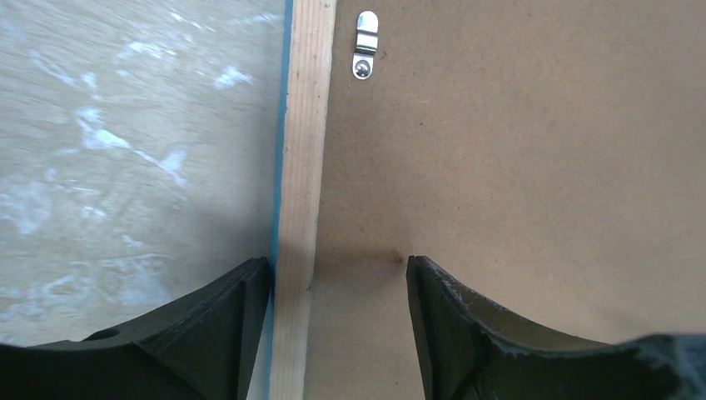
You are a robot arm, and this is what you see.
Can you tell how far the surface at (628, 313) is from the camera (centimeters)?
20.9 cm
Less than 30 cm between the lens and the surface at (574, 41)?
yes
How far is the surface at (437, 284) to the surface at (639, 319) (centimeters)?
18.5 cm
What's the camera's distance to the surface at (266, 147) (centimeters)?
13.9 cm
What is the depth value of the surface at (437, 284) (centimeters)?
10.8 cm
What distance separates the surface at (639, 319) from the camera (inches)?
8.4 in
